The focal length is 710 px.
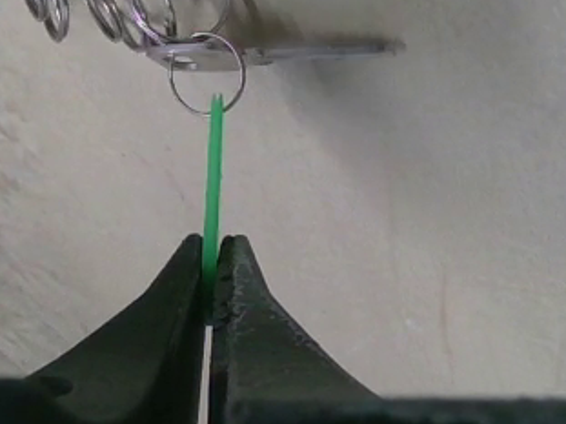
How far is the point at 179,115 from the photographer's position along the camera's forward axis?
18.5 centimetres

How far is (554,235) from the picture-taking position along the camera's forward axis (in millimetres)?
177

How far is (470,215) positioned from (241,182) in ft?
0.201

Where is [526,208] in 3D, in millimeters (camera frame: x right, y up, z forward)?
(59, 1, 173)

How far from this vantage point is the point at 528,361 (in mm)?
211

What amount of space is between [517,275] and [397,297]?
1.39 inches

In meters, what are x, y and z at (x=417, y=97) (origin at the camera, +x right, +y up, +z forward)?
(0.030, 0.026, 0.160)

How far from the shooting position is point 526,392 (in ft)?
0.724

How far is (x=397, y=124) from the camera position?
0.167m

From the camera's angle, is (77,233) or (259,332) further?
(77,233)

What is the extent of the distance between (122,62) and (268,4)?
46 mm

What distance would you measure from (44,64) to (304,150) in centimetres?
7.4

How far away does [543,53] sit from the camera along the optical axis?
144 millimetres

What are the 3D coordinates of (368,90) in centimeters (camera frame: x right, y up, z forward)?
(2.0, 2.8, 16.2)

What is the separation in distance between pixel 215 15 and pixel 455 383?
13.8 centimetres

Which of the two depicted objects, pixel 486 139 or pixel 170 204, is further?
pixel 170 204

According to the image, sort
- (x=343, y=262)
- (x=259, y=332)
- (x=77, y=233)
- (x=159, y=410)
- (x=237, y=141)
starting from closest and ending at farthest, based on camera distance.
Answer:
(x=159, y=410)
(x=259, y=332)
(x=237, y=141)
(x=343, y=262)
(x=77, y=233)

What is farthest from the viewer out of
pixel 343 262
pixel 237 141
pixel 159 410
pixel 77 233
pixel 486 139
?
pixel 77 233

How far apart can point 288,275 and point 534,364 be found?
7.5 cm

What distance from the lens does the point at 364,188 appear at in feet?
0.603

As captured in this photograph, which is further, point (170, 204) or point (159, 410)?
point (170, 204)

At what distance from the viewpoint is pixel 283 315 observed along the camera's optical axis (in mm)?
104

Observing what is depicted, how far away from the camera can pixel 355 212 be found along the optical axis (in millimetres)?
190
